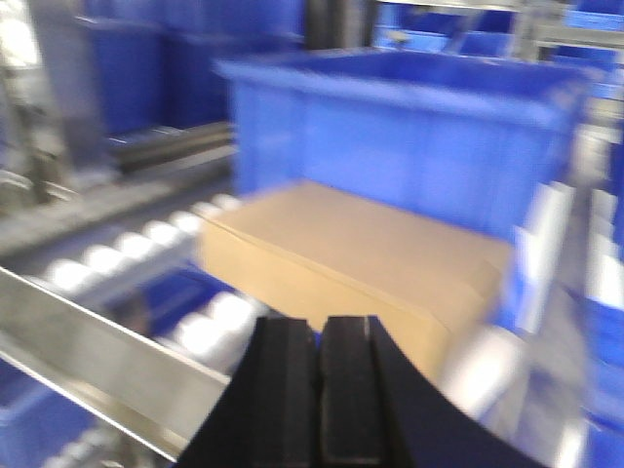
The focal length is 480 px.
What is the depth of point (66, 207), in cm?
51.8
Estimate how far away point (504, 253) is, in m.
0.399
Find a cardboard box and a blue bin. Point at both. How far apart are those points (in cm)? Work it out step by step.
Cardboard box: pixel (319, 253), depth ~ 38.0 cm
Blue bin: pixel (127, 48), depth ~ 80.1 cm
Gap across the image ~ 43.7 cm
Depth gap = 80.1 - 38.0 = 42.1 cm
Distance = sqrt(gap across the image**2 + depth gap**2) = sqrt(43.7**2 + 42.1**2) = 60.7 cm
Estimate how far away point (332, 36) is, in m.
0.987
